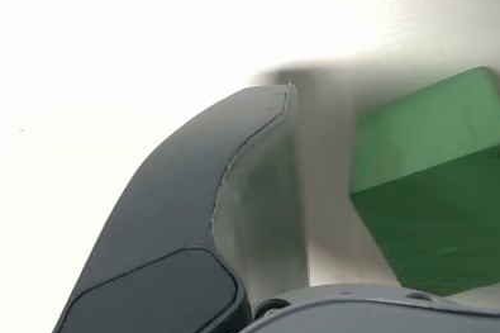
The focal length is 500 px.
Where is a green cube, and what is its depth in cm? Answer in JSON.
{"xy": [444, 195], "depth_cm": 11.1}
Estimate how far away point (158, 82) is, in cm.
15.7
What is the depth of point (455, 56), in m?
0.137
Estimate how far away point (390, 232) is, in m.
0.118
